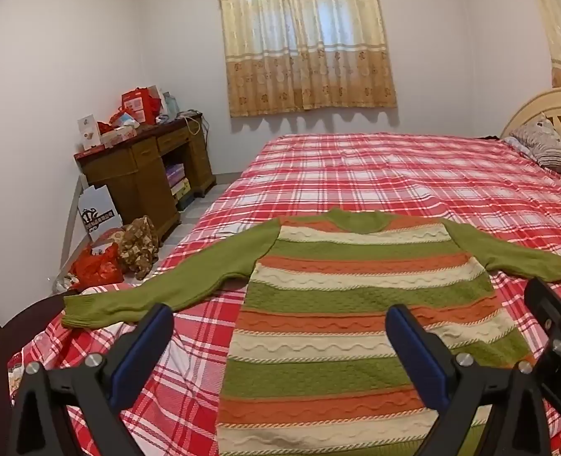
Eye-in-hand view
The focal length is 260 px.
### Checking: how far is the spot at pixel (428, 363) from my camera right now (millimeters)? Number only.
68

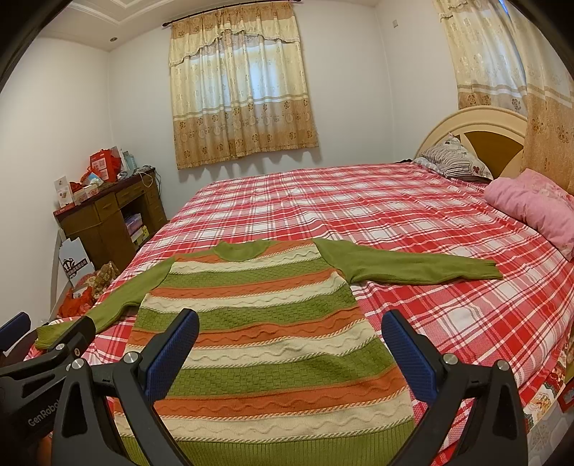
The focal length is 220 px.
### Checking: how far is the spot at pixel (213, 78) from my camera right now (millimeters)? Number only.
1690

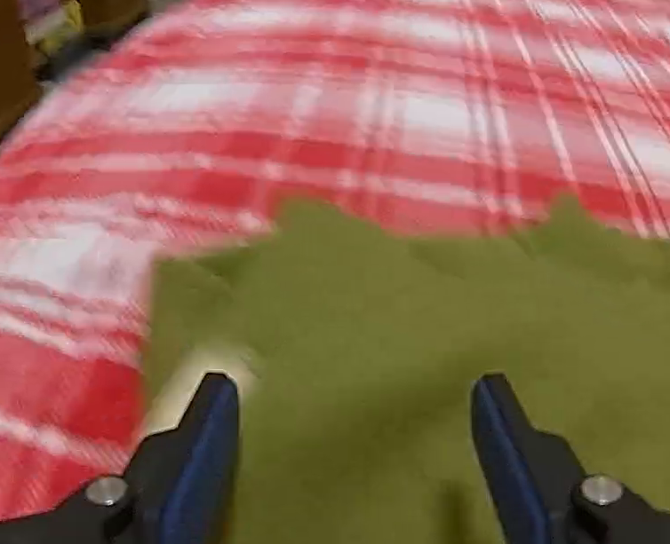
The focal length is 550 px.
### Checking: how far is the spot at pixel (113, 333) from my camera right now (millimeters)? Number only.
196

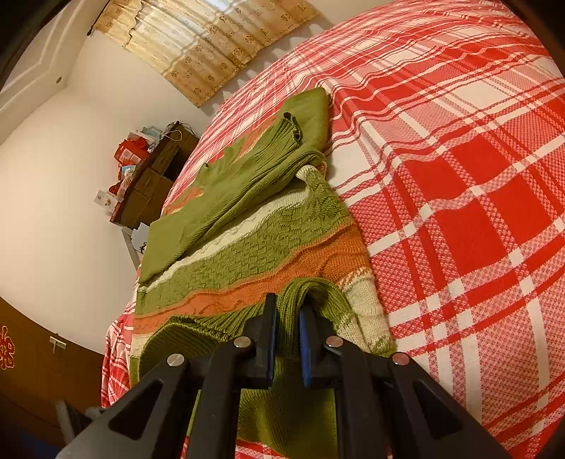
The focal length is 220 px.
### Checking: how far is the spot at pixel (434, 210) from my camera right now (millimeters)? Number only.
88

